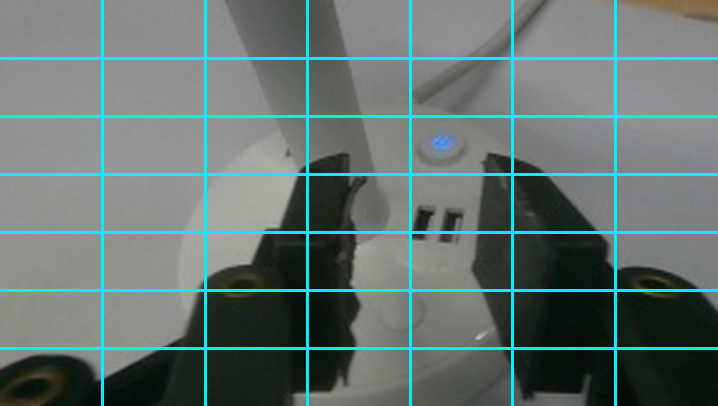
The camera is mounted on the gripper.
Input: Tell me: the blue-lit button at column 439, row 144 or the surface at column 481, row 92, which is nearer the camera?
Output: The blue-lit button at column 439, row 144
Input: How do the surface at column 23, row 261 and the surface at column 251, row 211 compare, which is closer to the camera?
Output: The surface at column 251, row 211
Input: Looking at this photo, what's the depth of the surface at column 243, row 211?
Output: 18 cm
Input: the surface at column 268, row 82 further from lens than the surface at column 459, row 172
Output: No
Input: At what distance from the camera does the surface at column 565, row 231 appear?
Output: 7 cm
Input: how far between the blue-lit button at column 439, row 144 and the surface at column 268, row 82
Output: 7 cm
